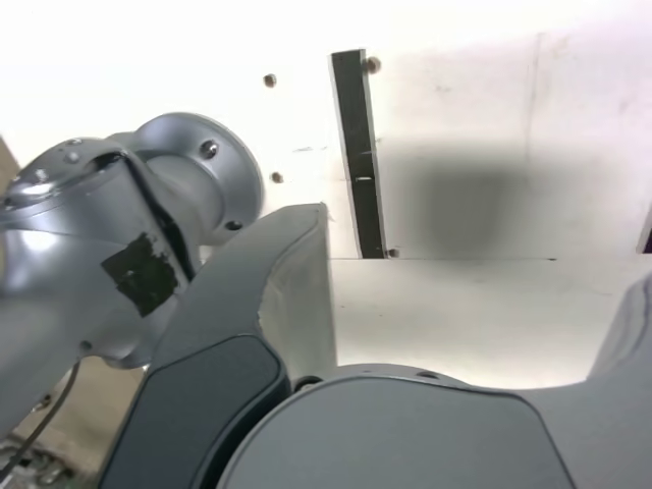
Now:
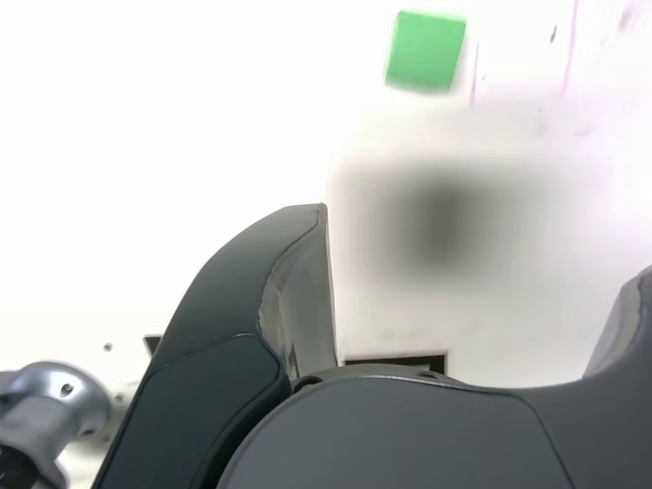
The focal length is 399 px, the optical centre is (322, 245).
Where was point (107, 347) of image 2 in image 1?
[268, 81]
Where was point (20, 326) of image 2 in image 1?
[139, 44]
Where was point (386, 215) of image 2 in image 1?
out of view
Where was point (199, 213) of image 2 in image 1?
out of view
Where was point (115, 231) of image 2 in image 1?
out of view
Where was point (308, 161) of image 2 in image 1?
out of view
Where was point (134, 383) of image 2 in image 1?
[303, 151]
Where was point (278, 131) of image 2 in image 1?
out of view
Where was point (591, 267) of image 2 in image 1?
out of view
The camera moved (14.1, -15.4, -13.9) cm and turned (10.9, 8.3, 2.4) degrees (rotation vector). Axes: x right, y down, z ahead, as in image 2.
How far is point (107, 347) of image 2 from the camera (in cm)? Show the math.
Match in image 1: (268, 81)
Lens distortion: small
With the camera's turn undone = (268, 81) rotated by (-10.9, -8.3, -2.4) degrees = (207, 164)
Parallax in y = 164 − 347 = -183 px
Pixels from centre = 164 − 245 = -81 px
Depth = (focal length × move down − pixels from centre × move ahead) ÷ parallax = (399 × (-15.4) − (-81) × (-13.9)) ÷ (-183) = (-6144.6 − 1125.9) ÷ (-183) = -7270.5 ÷ (-183) = 39.7 cm
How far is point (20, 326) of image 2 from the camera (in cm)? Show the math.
Match in image 1: (139, 44)
Lens distortion: small
With the camera's turn undone = (139, 44) rotated by (-10.9, -8.3, -2.4) degrees = (74, 129)
Parallax in y = 129 − 326 = -197 px
Pixels from centre = 129 − 245 = -116 px
Depth = (focal length × move down − pixels from centre × move ahead) ÷ parallax = (399 × (-15.4) − (-116) × (-13.9)) ÷ (-197) = (-6144.6 − 1612.4) ÷ (-197) = -7757 ÷ (-197) = 39.4 cm
